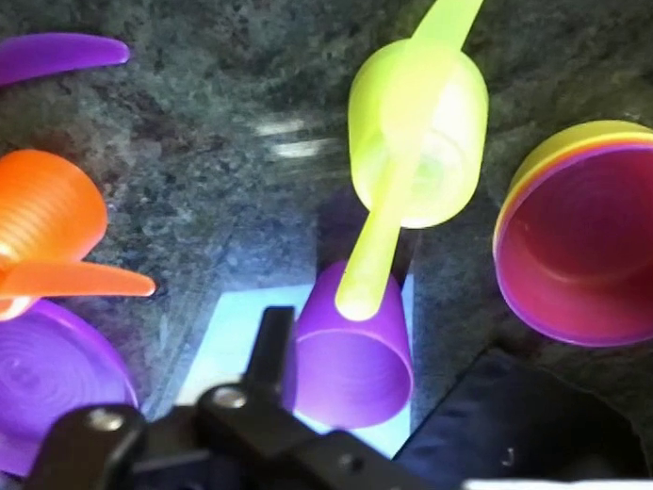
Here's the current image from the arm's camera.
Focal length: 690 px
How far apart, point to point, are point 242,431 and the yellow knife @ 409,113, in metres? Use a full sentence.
In the real scene, point 242,431 and the yellow knife @ 409,113 are separated by 0.21 metres, point to point.
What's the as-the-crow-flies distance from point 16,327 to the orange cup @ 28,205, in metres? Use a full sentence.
The direct distance between point 16,327 and the orange cup @ 28,205 works out to 0.14 metres.
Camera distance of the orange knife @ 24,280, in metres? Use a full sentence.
The camera is separated from the orange knife @ 24,280 by 0.36 metres.
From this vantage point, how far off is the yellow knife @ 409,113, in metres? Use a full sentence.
From the viewpoint of this photo, the yellow knife @ 409,113 is 0.30 metres away.
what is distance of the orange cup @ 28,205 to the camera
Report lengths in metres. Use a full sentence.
The camera is separated from the orange cup @ 28,205 by 0.39 metres.
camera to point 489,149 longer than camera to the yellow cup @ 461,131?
yes
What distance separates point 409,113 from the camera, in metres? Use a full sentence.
Measured from the camera, point 409,113 is 0.30 metres away.
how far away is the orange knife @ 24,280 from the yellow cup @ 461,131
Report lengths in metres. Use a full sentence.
Measured point to point, the yellow cup @ 461,131 and the orange knife @ 24,280 are 0.23 metres apart.
